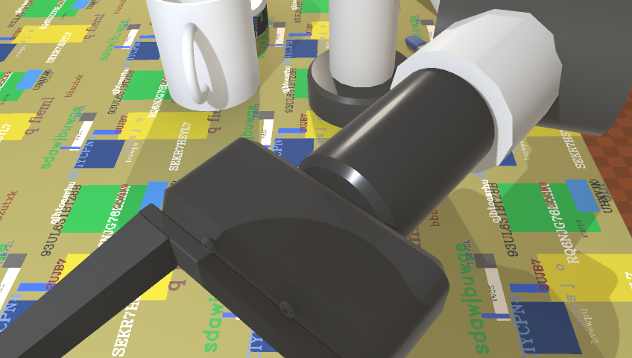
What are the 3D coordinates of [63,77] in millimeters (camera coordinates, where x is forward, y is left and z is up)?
(580, 262, 105)

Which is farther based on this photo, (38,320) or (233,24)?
(233,24)

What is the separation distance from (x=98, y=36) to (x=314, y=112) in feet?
0.96

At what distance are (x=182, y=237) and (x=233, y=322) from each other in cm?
19.9

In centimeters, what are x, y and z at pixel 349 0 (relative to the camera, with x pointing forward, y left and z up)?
(43.8, -2.7, 14.0)

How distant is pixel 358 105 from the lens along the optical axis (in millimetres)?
479

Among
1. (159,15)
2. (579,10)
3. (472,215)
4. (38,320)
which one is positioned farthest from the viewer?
(159,15)

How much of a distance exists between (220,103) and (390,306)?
1.314 ft

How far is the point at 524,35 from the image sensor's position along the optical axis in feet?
0.74

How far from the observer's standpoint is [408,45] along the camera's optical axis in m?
0.60

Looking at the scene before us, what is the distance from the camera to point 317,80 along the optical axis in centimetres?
50.1

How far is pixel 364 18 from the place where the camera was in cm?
44.6

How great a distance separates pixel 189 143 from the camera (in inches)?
19.59

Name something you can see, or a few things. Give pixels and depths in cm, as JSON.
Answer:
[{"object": "mug", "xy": [213, 51], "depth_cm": 48.9}]

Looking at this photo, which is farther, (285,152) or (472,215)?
(285,152)

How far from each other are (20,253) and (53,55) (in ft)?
0.93

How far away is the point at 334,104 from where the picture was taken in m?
0.49

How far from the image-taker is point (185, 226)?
18.2 centimetres
